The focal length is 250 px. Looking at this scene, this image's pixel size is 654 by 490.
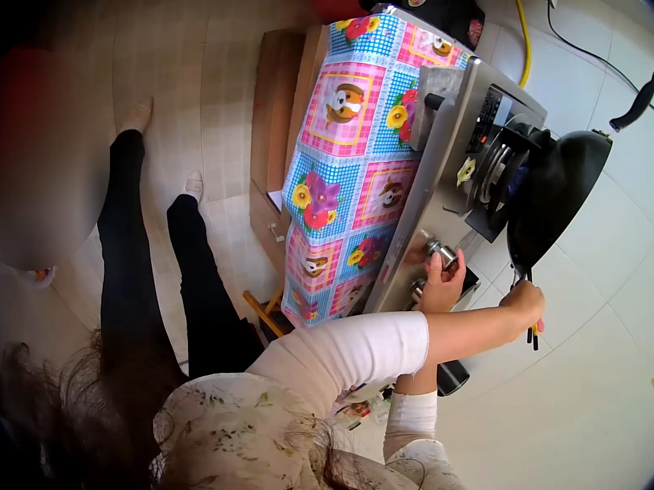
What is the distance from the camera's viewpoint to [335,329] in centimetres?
21.7

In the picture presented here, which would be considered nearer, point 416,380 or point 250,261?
point 416,380

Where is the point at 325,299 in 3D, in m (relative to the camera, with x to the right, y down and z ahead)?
(-0.003, 0.127, 0.582)

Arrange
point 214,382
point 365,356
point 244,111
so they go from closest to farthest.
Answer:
point 214,382 → point 365,356 → point 244,111

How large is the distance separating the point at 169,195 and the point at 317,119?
0.718 meters

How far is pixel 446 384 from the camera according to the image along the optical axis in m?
0.794

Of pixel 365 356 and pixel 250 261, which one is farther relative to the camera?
pixel 250 261

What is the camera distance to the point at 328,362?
0.199 metres

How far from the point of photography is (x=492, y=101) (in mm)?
233

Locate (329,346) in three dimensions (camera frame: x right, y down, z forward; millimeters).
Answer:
(1, 87, 205)

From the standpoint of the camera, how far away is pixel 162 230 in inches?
33.08

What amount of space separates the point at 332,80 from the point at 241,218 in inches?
32.63

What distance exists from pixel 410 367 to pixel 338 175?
269mm

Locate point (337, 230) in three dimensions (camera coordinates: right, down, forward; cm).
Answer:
(1.8, -2.5, 43.7)

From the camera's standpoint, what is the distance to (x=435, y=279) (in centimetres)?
38.1

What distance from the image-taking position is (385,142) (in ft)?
1.167

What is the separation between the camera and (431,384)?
34.0 centimetres

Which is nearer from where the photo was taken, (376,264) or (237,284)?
(376,264)

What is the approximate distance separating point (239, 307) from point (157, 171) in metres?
0.929

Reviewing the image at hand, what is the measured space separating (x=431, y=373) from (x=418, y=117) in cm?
40.9

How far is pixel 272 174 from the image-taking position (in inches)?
29.35

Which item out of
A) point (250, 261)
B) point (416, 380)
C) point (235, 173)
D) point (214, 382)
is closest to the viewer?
point (214, 382)

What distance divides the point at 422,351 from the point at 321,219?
0.850 ft
